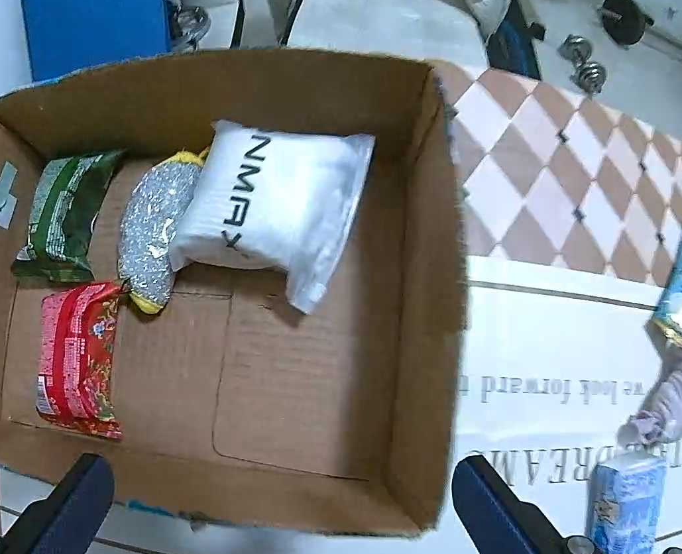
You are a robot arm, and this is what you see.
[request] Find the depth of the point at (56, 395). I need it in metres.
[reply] 0.215
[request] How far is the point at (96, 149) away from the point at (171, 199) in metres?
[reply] 0.104
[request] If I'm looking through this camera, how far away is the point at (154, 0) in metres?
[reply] 0.592
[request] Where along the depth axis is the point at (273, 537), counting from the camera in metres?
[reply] 0.242
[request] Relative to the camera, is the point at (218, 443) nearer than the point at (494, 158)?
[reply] yes
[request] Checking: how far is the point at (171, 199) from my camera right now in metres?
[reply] 0.265
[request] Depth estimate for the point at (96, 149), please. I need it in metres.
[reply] 0.288
